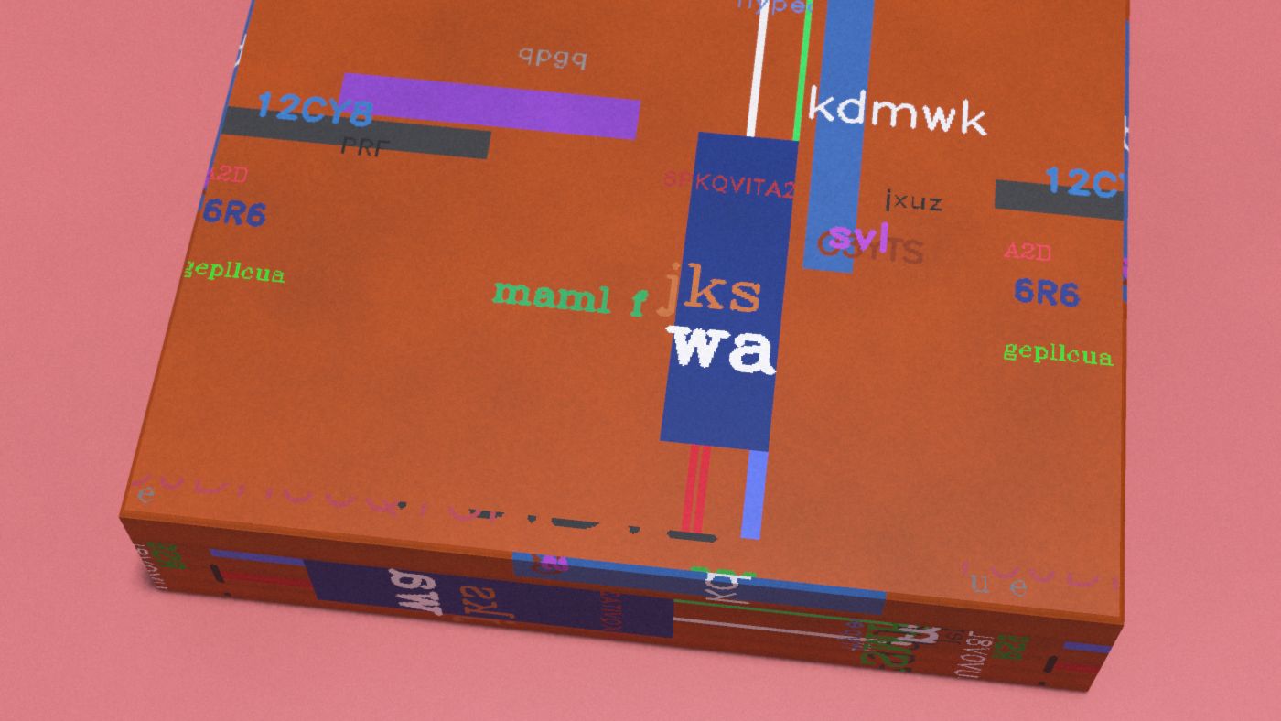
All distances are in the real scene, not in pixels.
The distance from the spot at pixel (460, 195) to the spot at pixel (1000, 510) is 90 mm.
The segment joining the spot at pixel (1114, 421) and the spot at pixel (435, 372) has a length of 94 mm.
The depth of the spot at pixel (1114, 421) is 289 mm.
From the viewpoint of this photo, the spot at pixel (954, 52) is 319 mm away.
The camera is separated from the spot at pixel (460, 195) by 307 mm.
